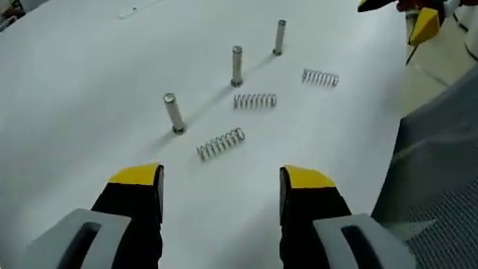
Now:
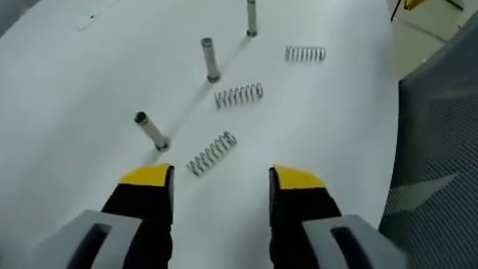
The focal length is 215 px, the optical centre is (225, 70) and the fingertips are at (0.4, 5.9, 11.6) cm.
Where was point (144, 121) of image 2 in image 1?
[171, 101]
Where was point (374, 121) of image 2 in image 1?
[370, 152]
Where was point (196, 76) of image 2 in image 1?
[221, 79]
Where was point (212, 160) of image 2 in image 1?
[220, 149]
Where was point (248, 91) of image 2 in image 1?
[264, 99]
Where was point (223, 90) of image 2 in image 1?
[242, 94]
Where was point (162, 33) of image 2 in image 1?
[197, 37]
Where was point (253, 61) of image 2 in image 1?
[273, 76]
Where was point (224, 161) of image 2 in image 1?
[231, 152]
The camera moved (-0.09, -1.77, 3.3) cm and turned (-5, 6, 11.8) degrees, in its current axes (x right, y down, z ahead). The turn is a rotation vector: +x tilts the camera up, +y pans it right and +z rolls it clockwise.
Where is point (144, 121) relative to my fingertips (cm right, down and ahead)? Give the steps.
In image 1: (171, 101)
Lens distortion: too large to triangulate
Depth by eye: about 16.1 cm
Right of the camera: about -6.6 cm
Down from the camera: about 4.2 cm
From the fingertips = (right, down, depth) - fingertips = (-6.6, 4.2, 16.1) - (0.4, 5.9, 11.6) = (-7.0, -1.7, 4.5) cm
Between the fingers? no
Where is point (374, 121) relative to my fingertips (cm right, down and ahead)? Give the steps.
In image 1: (370, 152)
Lens distortion: too large to triangulate
Depth by eye: about 19.2 cm
Right of the camera: about 16.5 cm
Down from the camera: about 5.7 cm
From the fingertips = (right, down, depth) - fingertips = (16.5, 5.7, 19.2) - (0.4, 5.9, 11.6) = (16.1, -0.2, 7.6) cm
Between the fingers? no
